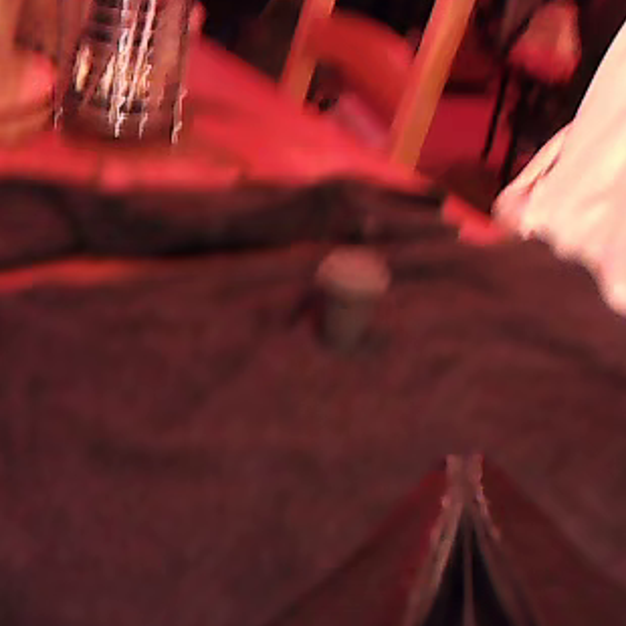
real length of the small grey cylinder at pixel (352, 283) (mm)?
approximately 51 millimeters
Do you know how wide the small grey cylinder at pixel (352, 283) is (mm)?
approximately 30 millimeters
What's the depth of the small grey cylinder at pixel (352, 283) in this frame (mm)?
approximately 447 millimeters
